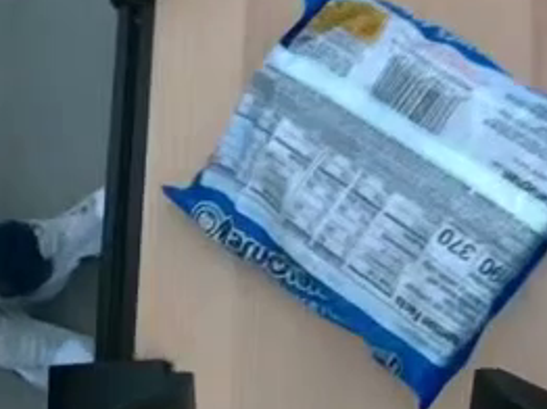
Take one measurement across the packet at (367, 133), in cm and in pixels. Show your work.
Physical span ≈ 12.6 cm
Endpoints: (269, 52), (531, 270)
Span in the image = √((531 - 269)² + (270 - 52)²) = 341 px
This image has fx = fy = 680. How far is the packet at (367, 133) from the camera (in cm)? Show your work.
Distance = focal length × physical span / span in the image = 680 × 12.6 / 341 = 25.1 cm
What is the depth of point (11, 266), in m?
1.184
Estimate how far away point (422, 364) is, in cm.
22.5
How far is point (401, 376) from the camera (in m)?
0.230
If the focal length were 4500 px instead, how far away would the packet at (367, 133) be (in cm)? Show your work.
Distance = focal length × physical span / span in the image = 4500 × 12.6 / 341 = 166.3 cm
